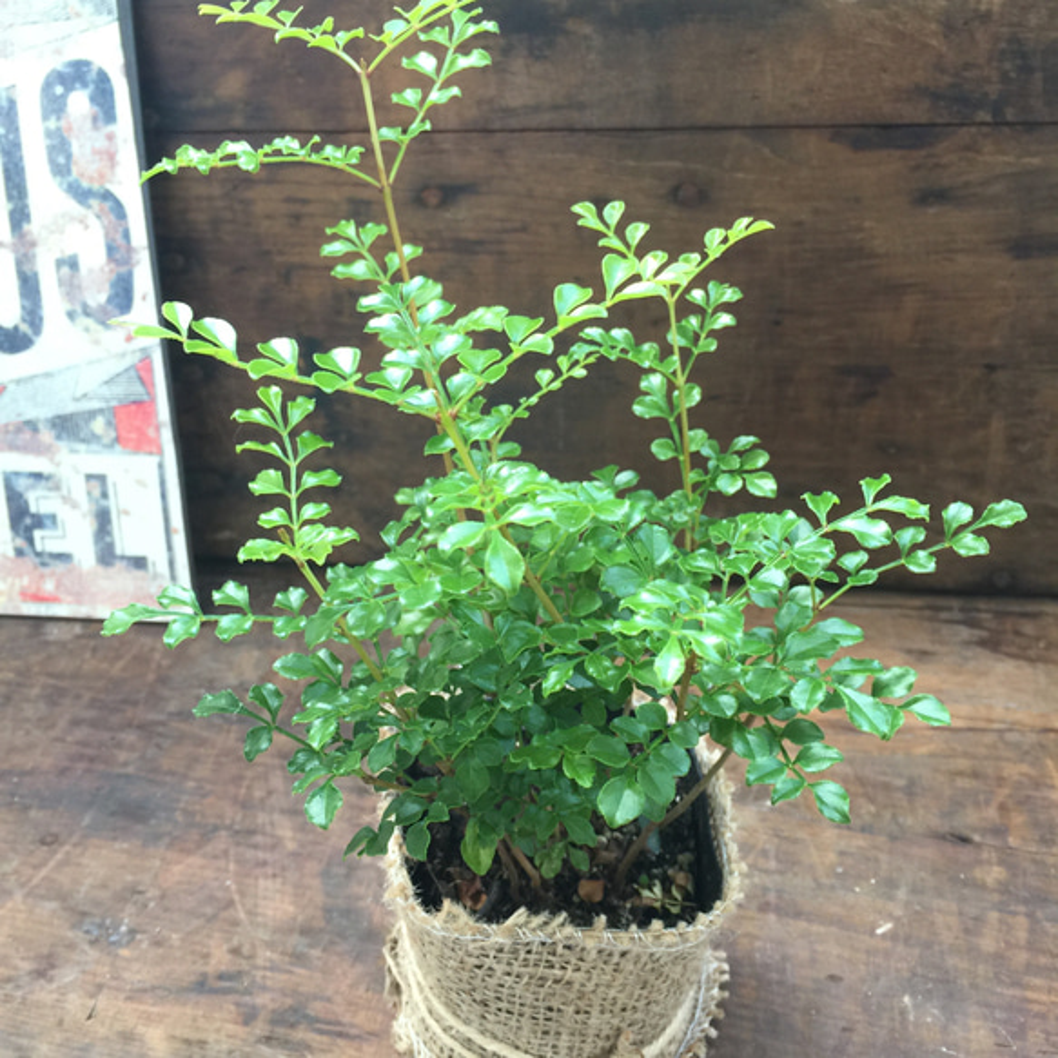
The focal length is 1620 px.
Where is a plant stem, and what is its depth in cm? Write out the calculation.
Position in the image: (665, 821)
Opposite edges: (614, 890), (730, 750)
Size in pixels = √((730 - 614)² + (890 - 750)²) = 182 px
True size ≈ 5.3 cm
Distance from the camera = focal length × true size / size in pixels = 1620 × 5.3 / 182 = 47.2 cm
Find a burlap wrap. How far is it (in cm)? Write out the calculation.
Position in the image: (554, 975)
Opposite edges: (387, 989), (724, 964)
Size in pixels = √((724 - 387)² + (989 - 964)²) = 338 px
True size ≈ 10.0 cm
Distance from the camera = focal length × true size / size in pixels = 1620 × 10.0 / 338 = 47.9 cm
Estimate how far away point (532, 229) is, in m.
0.67
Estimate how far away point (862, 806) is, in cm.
60.2
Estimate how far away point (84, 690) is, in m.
0.67
